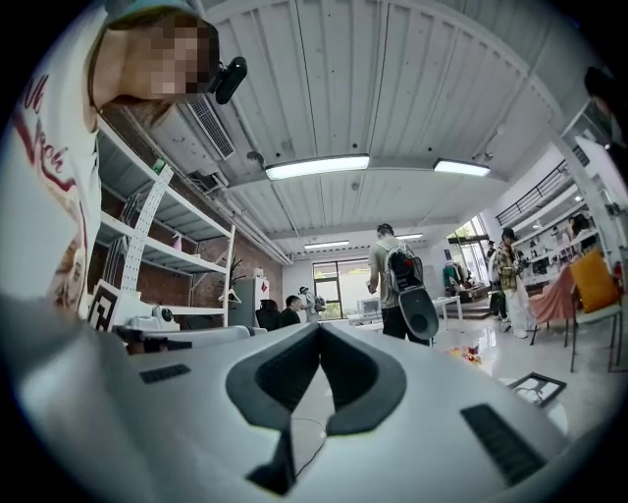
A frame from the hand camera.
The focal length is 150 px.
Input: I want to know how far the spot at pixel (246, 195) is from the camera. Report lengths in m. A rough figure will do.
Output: around 2.45 m
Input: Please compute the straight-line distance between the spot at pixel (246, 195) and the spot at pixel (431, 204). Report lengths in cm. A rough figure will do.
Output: around 411 cm
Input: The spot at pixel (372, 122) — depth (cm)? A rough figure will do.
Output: around 141 cm
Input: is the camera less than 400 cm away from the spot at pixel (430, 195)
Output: yes
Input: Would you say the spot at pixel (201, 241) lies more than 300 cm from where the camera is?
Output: no
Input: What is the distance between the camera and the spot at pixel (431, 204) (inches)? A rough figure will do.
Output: around 120 in
